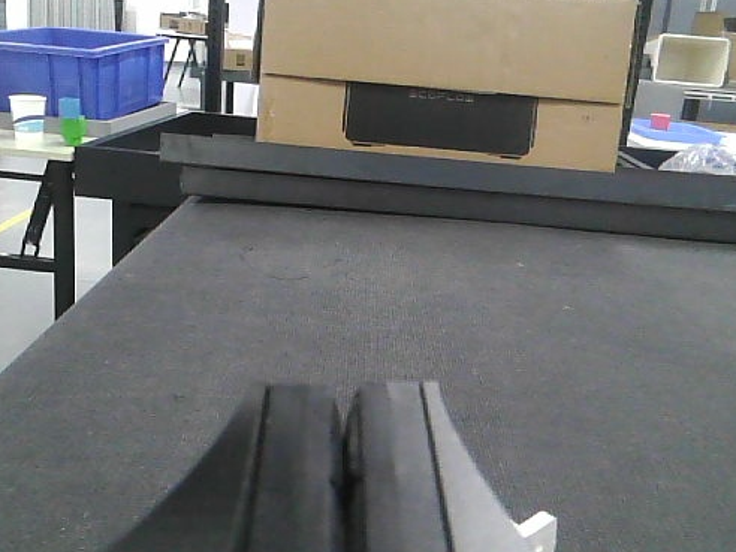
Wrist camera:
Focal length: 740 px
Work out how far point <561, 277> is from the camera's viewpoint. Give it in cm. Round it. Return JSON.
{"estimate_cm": 78}
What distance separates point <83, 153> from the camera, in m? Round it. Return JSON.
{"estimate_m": 1.34}
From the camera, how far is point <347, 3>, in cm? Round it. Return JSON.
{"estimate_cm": 91}
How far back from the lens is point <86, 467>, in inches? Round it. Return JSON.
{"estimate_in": 16}
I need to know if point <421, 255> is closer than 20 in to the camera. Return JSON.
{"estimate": false}
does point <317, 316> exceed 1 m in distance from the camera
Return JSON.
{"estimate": false}
